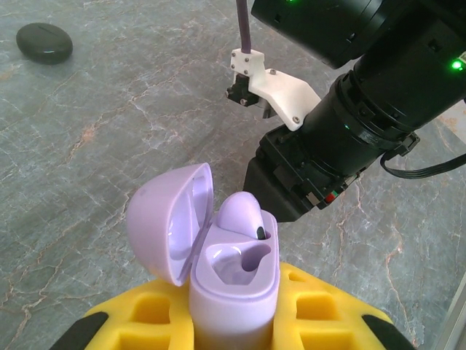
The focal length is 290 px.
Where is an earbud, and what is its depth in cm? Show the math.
Pixel: (240, 215)
Opposite edges: (221, 206), (262, 218)
Size in pixels = sqrt((262 - 221)^2 + (218 - 206)^2) = 43 px
True size: about 1.2 cm
Depth = focal length * true size / size in pixels = 290 * 1.2 / 43 = 8.1 cm
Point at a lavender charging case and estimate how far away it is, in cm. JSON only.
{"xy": [180, 240], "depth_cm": 6.9}
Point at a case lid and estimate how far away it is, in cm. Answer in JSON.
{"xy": [170, 209], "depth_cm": 6.2}
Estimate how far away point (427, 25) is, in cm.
13.7
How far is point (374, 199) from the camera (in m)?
0.361
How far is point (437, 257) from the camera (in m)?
0.346
